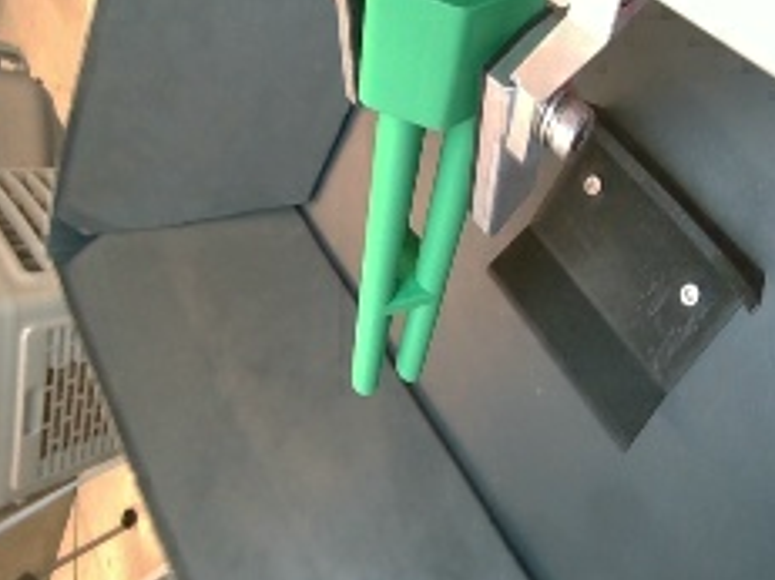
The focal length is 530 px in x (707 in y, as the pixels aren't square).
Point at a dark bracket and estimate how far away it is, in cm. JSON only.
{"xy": [615, 276], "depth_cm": 33.6}
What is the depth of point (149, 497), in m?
0.413
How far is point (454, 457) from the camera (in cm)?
42.2
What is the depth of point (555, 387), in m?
0.371
